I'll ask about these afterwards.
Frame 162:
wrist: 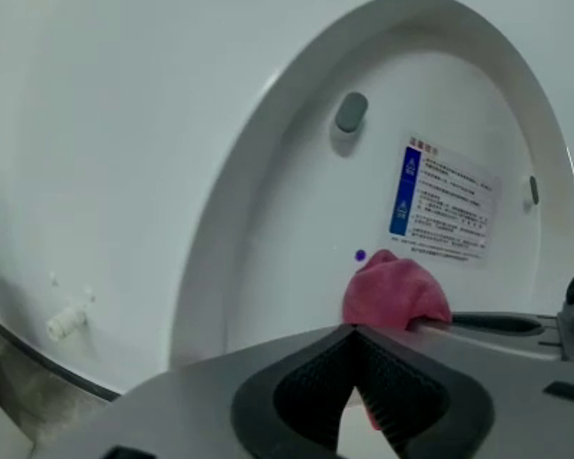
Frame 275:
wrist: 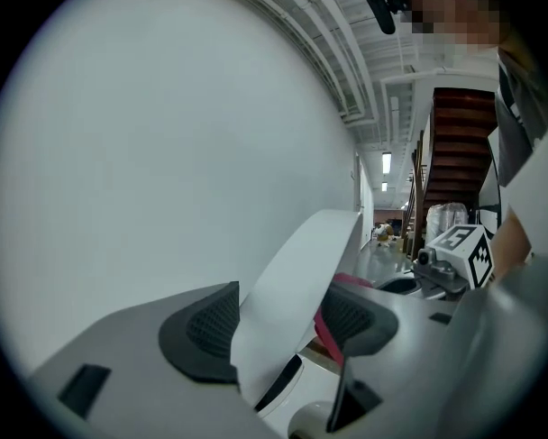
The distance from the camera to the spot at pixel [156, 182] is 0.295 m.
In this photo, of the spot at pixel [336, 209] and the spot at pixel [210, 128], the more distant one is the spot at pixel [336, 209].
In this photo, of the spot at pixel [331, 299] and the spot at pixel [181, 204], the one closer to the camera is the spot at pixel [331, 299].
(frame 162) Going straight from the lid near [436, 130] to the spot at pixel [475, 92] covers 0.090 m.
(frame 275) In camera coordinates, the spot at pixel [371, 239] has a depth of 4.707 m.
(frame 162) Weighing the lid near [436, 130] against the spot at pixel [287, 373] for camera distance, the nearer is the spot at pixel [287, 373].
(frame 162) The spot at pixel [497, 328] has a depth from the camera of 0.101 m.
